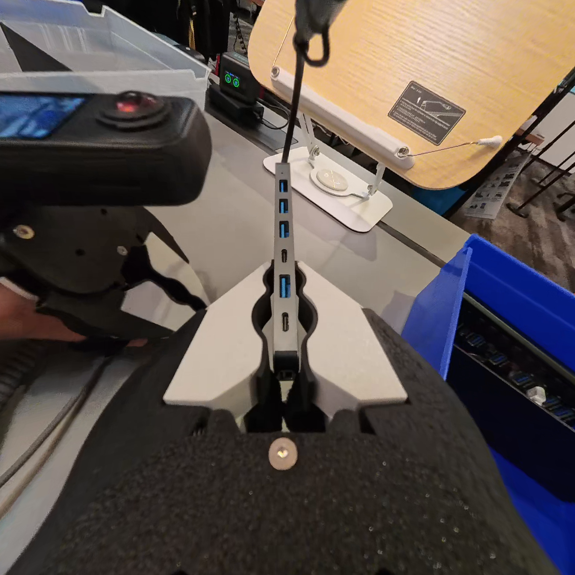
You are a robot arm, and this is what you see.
**Question:** What's the camera's distance to the point at x=282, y=313, in mm? Answer in JSON.
**Answer:** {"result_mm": 102}

**Question:** At what distance from the camera does the point at x=92, y=237 appear, in mm? Answer in JSON.
**Answer:** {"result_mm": 127}

**Question:** Of the grey table at pixel x=236, y=217 and the slim grey USB hub at pixel x=283, y=236, which sits deeper in the scene? Answer in JSON.
**Answer:** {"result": "grey table"}

